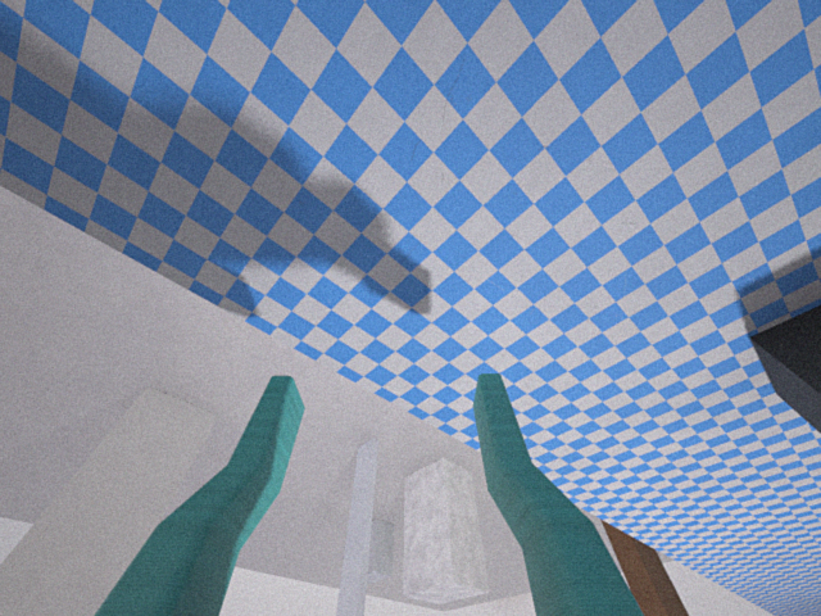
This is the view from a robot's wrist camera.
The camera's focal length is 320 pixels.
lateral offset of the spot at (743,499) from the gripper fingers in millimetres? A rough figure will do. 281 millimeters right
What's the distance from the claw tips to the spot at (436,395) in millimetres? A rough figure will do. 69 millimeters
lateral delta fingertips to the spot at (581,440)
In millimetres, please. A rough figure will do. 119 millimeters right
